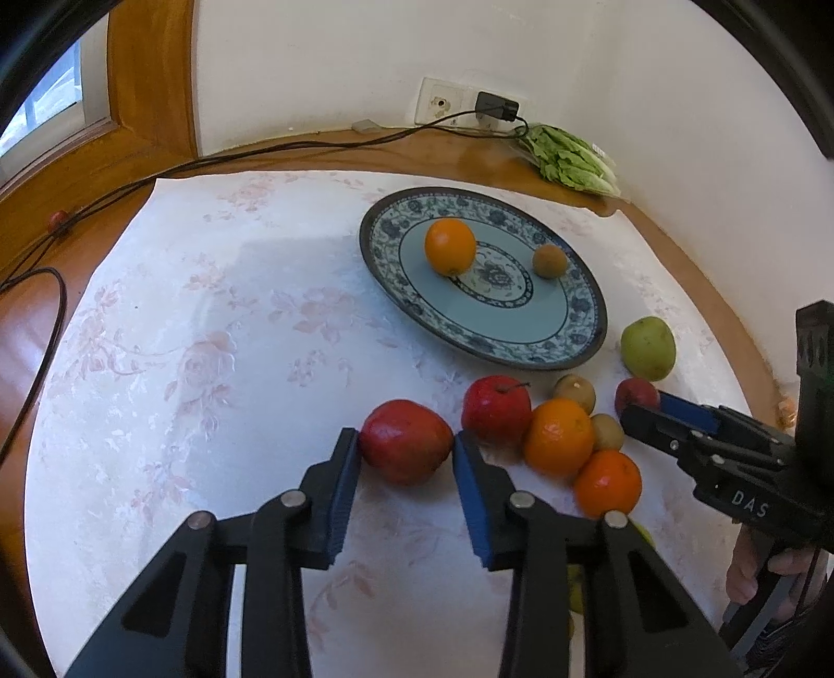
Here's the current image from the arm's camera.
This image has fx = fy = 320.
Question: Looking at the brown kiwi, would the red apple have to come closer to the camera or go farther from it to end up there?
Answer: farther

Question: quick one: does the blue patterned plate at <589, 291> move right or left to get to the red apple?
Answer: left

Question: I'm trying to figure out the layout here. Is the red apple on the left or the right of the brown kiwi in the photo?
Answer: left

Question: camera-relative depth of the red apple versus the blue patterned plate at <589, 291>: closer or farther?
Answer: closer

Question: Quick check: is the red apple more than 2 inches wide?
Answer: no

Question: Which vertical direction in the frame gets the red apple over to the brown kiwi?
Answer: up

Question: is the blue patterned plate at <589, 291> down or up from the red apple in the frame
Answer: up

